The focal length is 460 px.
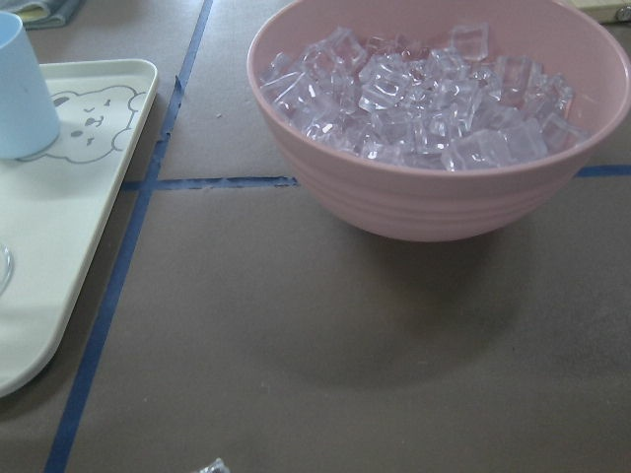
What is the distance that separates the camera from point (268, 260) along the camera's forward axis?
0.281 metres

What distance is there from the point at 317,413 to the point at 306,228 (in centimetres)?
11.8

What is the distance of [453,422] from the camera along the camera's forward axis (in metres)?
0.215

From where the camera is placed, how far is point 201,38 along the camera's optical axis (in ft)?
1.530

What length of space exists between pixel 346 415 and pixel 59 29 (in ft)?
1.676

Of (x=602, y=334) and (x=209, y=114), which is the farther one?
(x=209, y=114)

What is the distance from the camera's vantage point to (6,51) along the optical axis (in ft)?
0.996

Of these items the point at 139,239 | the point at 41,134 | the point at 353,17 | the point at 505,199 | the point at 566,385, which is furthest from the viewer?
the point at 41,134

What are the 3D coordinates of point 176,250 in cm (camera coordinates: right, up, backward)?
(-8.8, -0.7, -29.0)

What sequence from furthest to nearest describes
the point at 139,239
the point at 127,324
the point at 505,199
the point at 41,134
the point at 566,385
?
the point at 41,134 > the point at 139,239 > the point at 127,324 > the point at 566,385 > the point at 505,199

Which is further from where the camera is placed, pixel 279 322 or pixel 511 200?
pixel 279 322

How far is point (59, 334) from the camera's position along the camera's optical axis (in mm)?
248

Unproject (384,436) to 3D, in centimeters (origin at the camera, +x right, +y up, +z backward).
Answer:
(3.1, -9.1, -21.2)

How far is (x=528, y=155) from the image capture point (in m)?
0.235

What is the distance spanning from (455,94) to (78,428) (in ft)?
0.898

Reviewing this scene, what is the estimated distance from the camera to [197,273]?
277 millimetres

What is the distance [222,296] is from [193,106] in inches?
7.79

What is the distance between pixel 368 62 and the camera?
315mm

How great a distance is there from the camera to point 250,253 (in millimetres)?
285

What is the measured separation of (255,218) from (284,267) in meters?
0.046

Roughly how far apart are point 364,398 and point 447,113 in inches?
6.51

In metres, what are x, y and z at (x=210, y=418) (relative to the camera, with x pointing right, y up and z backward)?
(-0.051, -0.087, -0.222)
